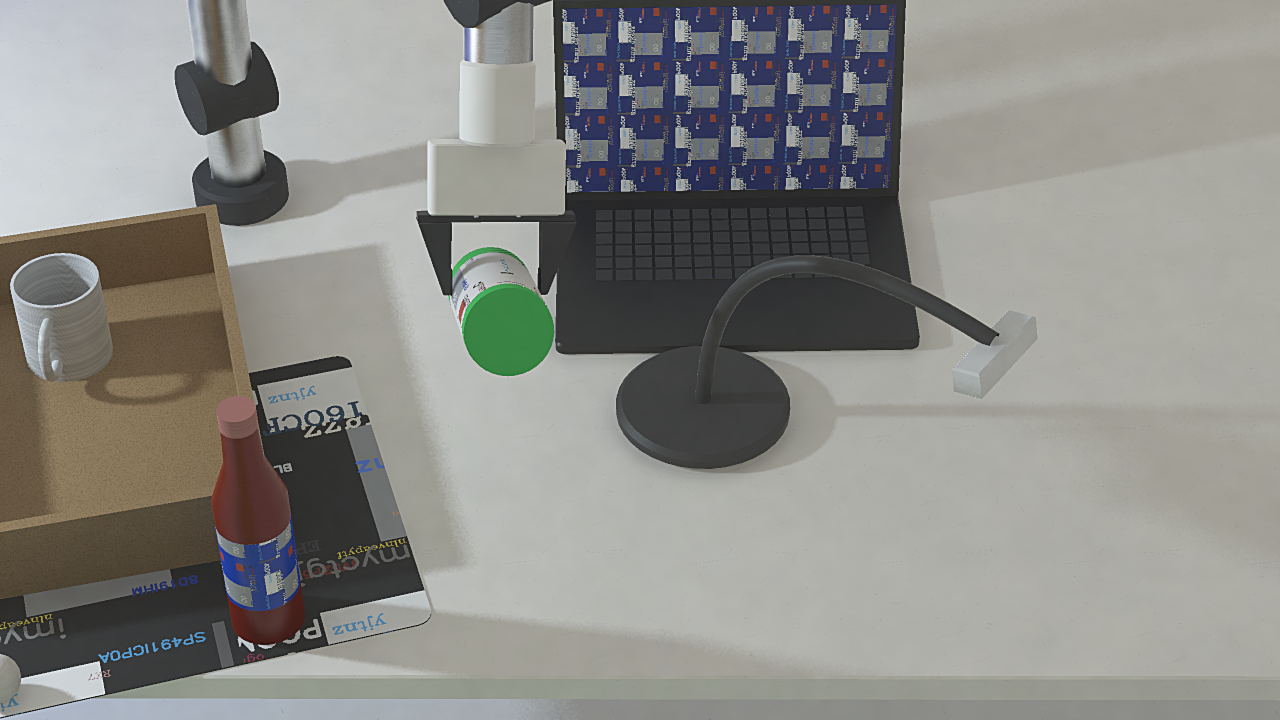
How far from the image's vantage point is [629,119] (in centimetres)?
238.2

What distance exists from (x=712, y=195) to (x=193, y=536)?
66.6 cm

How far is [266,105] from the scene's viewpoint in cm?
235.2

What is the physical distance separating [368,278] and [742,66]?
16.38 inches

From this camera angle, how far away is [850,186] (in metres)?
2.415

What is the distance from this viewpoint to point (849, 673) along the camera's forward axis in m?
1.956

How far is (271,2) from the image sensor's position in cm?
272.3

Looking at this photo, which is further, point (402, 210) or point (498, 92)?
point (402, 210)

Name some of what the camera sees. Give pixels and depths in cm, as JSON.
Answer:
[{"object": "mug", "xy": [62, 317], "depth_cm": 218.0}]

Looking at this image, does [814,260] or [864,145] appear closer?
[814,260]

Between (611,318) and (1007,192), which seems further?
(1007,192)

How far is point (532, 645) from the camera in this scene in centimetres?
198.2

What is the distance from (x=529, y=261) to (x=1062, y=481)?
1.871ft

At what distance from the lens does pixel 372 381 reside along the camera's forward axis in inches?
87.86

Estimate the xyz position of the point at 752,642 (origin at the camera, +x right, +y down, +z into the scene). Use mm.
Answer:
(92, 230, 1982)

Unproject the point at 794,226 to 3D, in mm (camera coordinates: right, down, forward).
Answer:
(151, -131, 2382)

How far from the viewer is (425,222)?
1.927 meters

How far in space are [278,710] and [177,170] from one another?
0.675m
